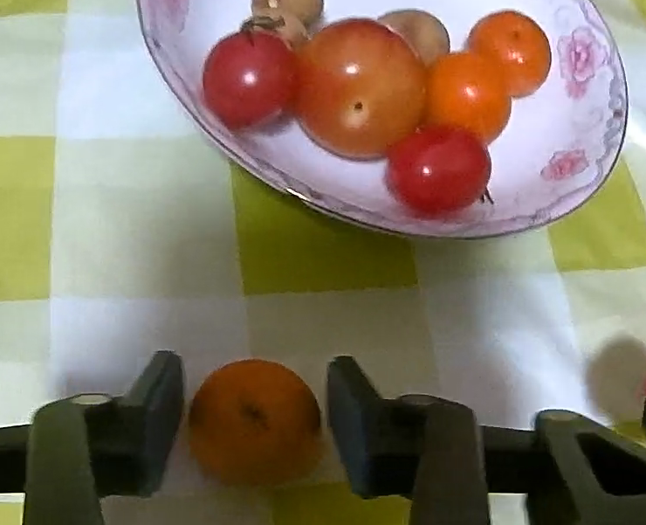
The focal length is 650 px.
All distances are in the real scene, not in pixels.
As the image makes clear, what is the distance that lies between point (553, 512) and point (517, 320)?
13.8 cm

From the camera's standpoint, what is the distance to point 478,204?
0.205 metres

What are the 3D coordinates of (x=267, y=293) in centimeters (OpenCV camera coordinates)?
(-1.7, 0.9, 19.6)

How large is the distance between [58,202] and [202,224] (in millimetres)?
46

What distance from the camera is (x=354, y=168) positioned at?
8.29 inches

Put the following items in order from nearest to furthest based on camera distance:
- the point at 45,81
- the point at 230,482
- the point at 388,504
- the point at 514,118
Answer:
1. the point at 230,482
2. the point at 388,504
3. the point at 45,81
4. the point at 514,118

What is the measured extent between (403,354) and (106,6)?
0.548ft

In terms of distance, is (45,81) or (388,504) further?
(45,81)

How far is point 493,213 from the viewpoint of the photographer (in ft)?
0.650

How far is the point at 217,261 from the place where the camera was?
196mm

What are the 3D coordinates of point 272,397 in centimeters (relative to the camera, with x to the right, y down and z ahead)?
(-1.2, 3.2, 15.3)

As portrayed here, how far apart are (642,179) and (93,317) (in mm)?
225

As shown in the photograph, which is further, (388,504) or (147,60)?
(147,60)

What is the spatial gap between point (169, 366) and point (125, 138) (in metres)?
0.095

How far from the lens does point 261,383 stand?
15.4 cm

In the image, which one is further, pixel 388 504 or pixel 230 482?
pixel 388 504

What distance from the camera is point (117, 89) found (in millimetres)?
212

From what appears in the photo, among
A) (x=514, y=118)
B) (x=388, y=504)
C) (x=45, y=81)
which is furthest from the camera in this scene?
(x=514, y=118)

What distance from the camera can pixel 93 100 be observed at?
0.208m

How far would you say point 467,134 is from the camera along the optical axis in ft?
0.648

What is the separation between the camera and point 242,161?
0.174m

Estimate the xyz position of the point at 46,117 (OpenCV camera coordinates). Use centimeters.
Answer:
(-9.2, -4.8, 20.0)

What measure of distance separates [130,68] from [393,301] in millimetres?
122
